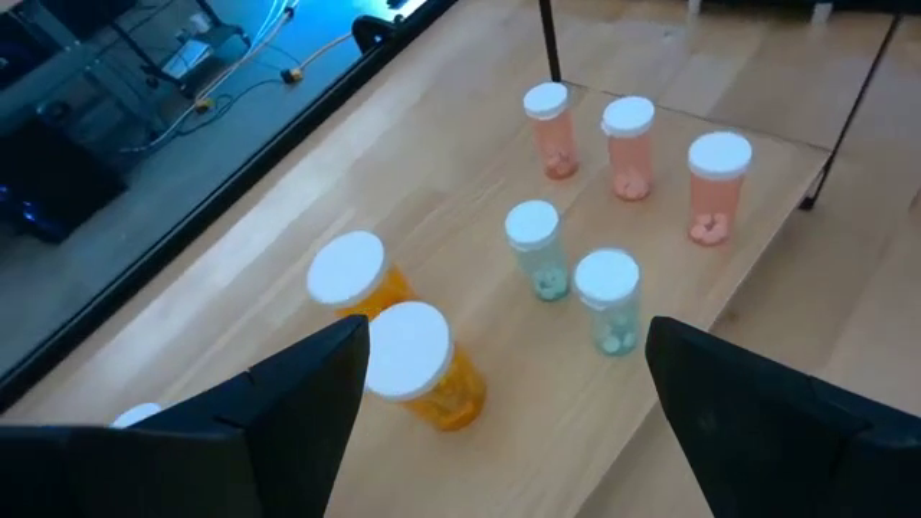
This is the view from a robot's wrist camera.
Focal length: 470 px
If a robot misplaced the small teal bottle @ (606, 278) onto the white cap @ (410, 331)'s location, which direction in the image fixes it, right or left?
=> right
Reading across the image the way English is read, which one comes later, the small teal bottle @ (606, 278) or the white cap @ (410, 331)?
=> the small teal bottle
